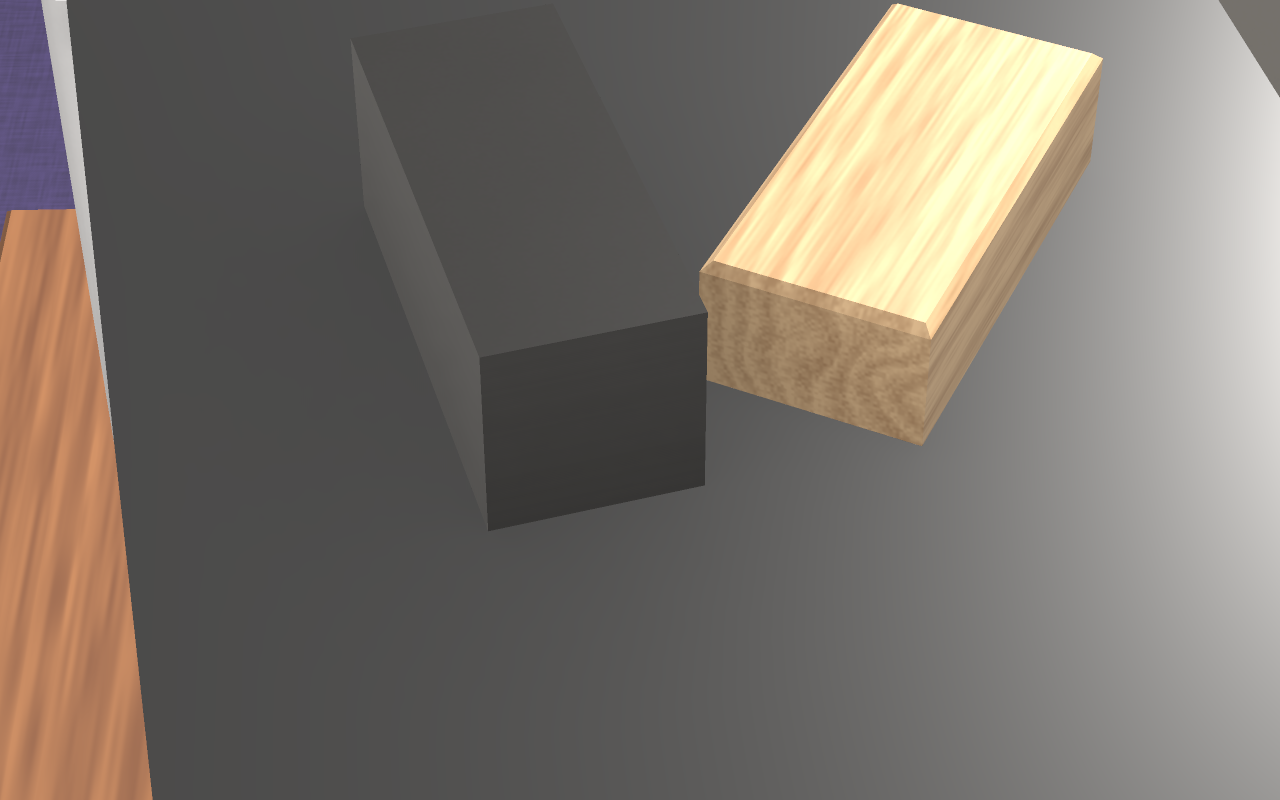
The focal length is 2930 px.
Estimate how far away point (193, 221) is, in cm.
45.5
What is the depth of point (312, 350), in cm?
43.2
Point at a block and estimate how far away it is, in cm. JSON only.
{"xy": [900, 222], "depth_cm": 41.8}
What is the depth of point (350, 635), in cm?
38.9
